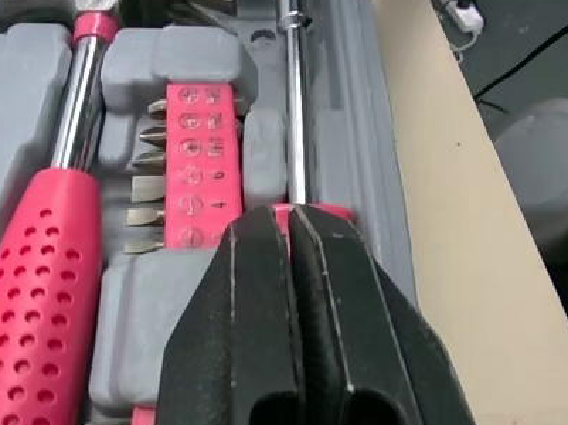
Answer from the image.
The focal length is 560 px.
With sorted(objs, key=lambda o: o.x), would the bit strip appear before or after a detection at the image's centre column?
before
Would the bit strip be in the half of this photo touching the neighbouring image if the neighbour went on the right?
no
